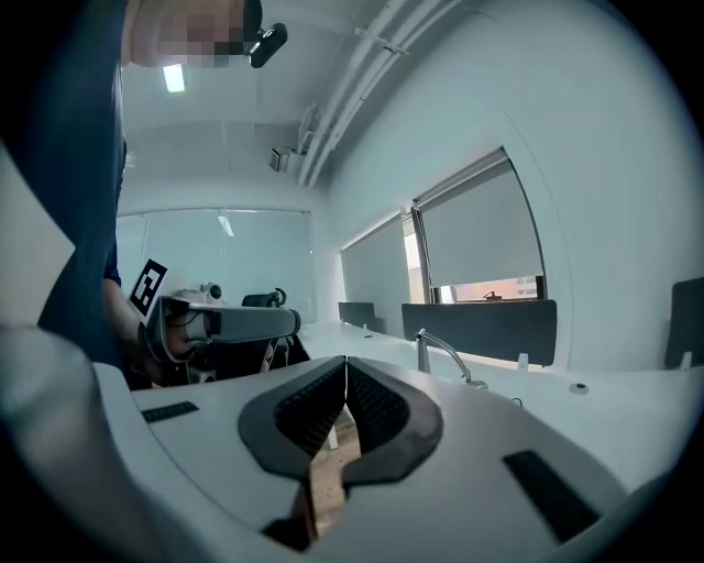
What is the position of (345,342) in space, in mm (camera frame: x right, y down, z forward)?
(-44, 488, 1202)

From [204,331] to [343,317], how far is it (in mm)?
1893

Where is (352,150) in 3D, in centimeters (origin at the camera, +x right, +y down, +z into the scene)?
(0.9, -158.5, 175.6)

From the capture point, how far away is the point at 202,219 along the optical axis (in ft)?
5.659

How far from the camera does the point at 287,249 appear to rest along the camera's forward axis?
2210mm

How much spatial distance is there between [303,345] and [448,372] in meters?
1.008

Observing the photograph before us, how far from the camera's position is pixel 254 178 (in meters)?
2.068

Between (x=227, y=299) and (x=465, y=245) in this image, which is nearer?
(x=465, y=245)

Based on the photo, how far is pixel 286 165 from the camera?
7.129ft

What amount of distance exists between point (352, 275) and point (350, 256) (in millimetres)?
257

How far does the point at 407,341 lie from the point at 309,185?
2516mm

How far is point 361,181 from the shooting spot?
64.44 inches

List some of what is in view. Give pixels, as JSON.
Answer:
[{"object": "lamp", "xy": [449, 349]}]

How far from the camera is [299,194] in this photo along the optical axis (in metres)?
2.350

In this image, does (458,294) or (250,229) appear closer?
(458,294)

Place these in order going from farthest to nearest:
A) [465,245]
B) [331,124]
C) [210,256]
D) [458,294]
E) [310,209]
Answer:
1. [310,209]
2. [210,256]
3. [331,124]
4. [458,294]
5. [465,245]

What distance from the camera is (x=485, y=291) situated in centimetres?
104.4

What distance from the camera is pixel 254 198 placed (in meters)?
2.053
